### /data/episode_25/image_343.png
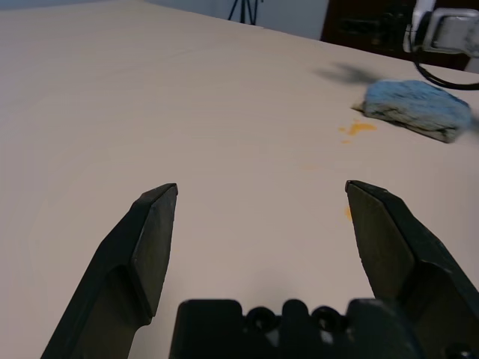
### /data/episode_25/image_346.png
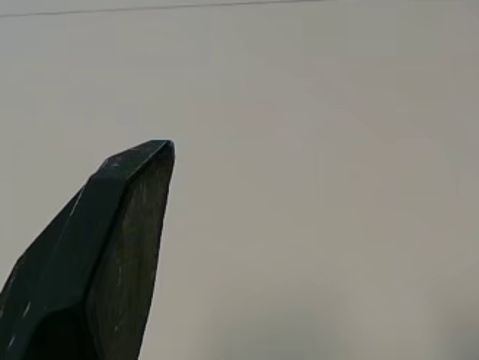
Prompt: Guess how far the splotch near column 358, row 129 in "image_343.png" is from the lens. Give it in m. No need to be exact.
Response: 0.41

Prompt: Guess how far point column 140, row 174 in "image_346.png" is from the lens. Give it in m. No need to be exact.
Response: 0.10

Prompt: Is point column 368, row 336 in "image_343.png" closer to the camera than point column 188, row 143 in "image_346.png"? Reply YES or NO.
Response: YES

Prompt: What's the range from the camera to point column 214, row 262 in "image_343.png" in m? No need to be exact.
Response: 0.21

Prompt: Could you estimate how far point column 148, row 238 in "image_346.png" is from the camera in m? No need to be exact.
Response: 0.11

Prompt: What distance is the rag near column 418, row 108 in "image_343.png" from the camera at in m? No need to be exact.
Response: 0.42

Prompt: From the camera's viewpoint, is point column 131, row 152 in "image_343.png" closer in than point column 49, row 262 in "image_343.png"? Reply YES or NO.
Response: NO

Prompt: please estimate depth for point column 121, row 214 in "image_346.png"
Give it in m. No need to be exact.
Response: 0.09

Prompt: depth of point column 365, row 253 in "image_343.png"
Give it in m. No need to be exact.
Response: 0.11

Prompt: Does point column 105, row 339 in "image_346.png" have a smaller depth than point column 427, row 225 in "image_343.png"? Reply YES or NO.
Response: YES

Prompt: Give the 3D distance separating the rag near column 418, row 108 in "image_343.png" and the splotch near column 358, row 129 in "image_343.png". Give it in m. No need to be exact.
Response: 0.10

